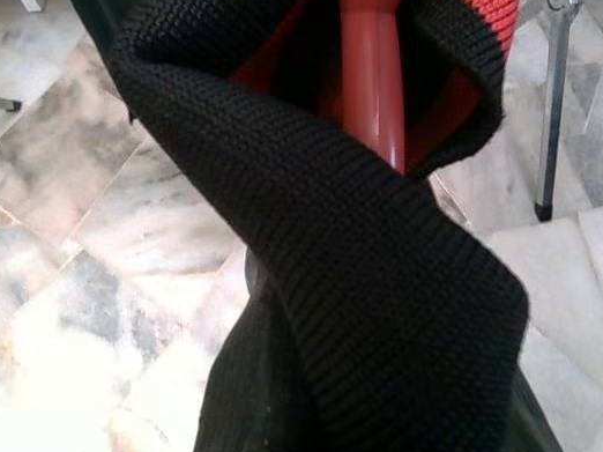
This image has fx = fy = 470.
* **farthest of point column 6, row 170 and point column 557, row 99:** point column 6, row 170
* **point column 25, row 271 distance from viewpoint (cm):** 86.9
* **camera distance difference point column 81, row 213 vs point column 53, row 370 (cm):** 14.6
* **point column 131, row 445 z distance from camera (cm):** 71.5
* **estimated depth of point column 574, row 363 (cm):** 73.4
